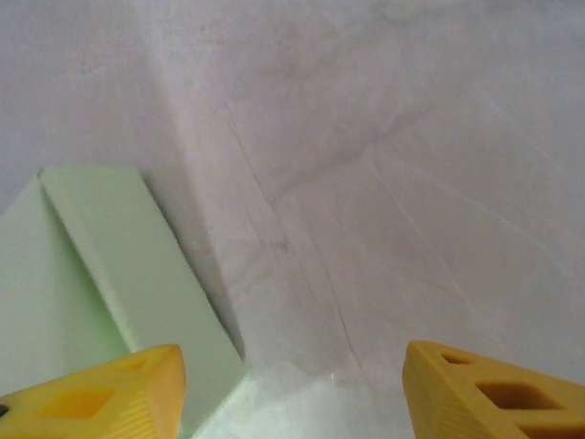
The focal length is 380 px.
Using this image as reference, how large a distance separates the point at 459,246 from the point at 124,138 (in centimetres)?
14.4

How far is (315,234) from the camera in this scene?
0.442 ft

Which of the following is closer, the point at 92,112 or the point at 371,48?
the point at 371,48

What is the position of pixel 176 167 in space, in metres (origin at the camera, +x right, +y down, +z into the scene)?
(-0.049, -0.022, 0.158)

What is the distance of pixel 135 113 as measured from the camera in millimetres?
163

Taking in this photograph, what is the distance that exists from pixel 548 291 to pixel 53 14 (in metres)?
0.232

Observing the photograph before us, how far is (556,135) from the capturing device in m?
0.101

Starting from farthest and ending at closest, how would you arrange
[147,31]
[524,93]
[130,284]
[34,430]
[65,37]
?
[65,37], [147,31], [130,284], [524,93], [34,430]

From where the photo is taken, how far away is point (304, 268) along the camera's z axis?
138mm

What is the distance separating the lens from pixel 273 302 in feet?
0.478

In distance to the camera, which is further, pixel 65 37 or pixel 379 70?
pixel 65 37

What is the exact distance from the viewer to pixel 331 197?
13.0 centimetres

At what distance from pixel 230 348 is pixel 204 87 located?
0.104 metres

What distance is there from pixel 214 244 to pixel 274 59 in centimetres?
7.4

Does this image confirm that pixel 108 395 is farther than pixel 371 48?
No

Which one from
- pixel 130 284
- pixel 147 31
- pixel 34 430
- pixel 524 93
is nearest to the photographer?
pixel 34 430

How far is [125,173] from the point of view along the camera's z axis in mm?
153

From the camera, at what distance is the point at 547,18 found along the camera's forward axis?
9.9cm

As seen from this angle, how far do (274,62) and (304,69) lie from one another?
12 mm

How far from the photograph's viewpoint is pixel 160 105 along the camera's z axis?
15.7 cm

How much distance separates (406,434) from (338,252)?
68mm

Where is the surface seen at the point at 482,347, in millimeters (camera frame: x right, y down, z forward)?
(59, 39, 116)

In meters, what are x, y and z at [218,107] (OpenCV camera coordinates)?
(-0.029, -0.043, 0.145)
